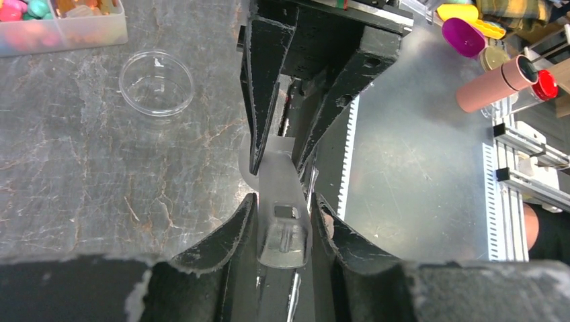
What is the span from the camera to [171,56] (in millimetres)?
420

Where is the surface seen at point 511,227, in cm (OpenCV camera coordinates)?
(47.6, 14.2, 61.9)

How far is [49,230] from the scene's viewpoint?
31.3 cm

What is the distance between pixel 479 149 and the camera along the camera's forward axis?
64.8 cm

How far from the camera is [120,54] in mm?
393

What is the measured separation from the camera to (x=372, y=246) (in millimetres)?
82

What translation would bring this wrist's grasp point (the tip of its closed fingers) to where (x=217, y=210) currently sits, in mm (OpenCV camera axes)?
(-95, 46, 240)

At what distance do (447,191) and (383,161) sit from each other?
160mm

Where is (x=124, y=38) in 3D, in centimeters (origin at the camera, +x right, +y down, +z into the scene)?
(-22.4, -16.7, 39.0)

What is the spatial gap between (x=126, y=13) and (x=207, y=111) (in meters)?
0.181

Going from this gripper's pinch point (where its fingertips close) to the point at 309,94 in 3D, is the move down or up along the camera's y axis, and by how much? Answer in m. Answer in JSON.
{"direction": "up", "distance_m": 0.064}

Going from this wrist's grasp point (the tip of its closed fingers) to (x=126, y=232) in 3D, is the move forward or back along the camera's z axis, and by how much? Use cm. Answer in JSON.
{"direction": "forward", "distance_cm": 19.1}

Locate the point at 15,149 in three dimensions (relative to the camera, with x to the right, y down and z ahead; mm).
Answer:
(-305, -14, 320)

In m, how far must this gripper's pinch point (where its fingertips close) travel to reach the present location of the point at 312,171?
0.311

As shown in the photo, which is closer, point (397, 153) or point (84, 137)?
point (84, 137)

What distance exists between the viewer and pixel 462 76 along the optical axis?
27.51 inches

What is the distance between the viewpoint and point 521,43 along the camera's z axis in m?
2.718

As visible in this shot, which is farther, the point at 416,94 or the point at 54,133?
the point at 416,94

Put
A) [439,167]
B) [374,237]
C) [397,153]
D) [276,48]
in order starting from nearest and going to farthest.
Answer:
[276,48], [374,237], [397,153], [439,167]

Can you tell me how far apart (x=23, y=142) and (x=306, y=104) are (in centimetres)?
33.5

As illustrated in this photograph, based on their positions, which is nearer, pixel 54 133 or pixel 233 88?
pixel 54 133

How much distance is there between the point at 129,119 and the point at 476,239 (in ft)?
2.102

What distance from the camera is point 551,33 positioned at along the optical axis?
2.692m

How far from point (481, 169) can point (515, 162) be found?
137 mm

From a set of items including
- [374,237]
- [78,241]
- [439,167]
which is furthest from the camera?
[439,167]

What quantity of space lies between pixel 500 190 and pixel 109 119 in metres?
0.757

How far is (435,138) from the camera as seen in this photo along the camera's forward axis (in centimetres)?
59.8
